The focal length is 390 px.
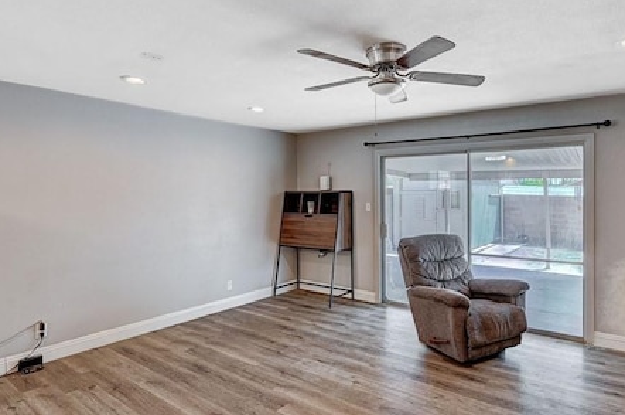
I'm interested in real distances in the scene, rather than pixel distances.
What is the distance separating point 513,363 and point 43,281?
13.9 feet

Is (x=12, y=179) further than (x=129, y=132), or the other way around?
(x=129, y=132)

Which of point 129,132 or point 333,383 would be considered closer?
point 333,383

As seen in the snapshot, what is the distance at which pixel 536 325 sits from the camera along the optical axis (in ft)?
13.3

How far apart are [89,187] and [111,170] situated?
26cm

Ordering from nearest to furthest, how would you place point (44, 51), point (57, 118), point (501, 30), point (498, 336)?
point (501, 30) → point (44, 51) → point (498, 336) → point (57, 118)

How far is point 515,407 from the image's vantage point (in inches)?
104

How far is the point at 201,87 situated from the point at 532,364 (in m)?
3.75

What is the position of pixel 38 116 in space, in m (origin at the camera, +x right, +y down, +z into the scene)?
(-2.39, -0.81, 3.78)

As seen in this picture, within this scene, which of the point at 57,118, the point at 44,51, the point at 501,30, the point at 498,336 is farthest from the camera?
the point at 57,118

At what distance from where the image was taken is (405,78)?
7.98 ft

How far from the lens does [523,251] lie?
13.5 ft

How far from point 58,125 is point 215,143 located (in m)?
1.69

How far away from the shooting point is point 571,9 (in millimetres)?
1813

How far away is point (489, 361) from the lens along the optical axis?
3.37 meters

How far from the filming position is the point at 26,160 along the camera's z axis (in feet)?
12.2

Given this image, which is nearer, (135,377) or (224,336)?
(135,377)

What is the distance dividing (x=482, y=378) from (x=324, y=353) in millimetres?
1421

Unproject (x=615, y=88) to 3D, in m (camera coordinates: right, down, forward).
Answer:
(2.71, -1.06, 3.20)

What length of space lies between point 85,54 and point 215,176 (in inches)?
98.7

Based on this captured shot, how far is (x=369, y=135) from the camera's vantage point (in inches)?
211

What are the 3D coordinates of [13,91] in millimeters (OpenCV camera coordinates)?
(-2505, -994, 3639)

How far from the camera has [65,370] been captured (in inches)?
144
